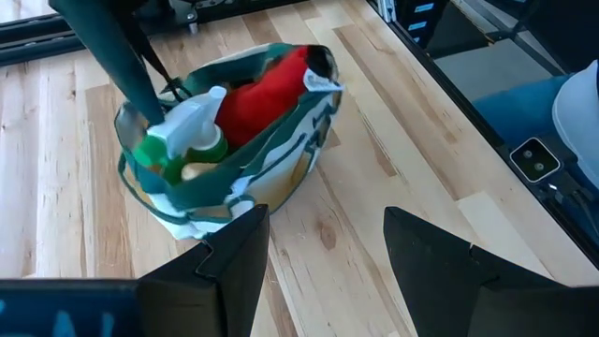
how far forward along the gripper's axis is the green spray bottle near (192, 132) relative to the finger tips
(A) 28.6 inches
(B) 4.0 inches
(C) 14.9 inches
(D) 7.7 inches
B
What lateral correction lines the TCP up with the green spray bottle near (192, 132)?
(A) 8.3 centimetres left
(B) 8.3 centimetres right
A
